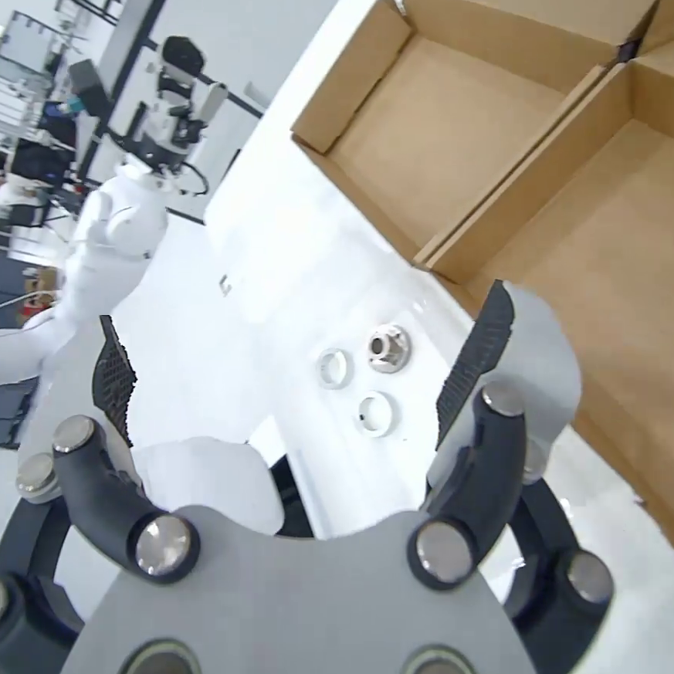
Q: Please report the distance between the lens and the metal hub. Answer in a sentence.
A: I'd estimate 39.7 centimeters.
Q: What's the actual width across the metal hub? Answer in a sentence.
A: It measures about 4.8 centimeters.
